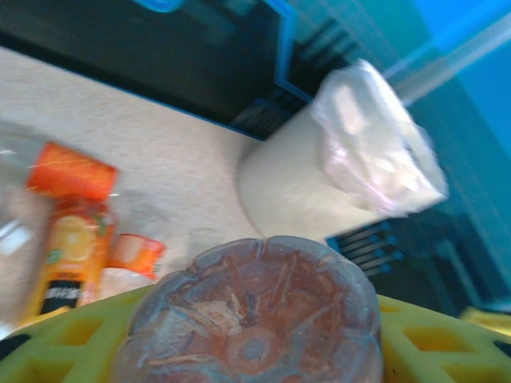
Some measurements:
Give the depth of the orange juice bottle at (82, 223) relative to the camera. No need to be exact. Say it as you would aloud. three hundred six millimetres
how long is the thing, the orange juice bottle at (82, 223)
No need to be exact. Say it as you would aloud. one hundred nine millimetres
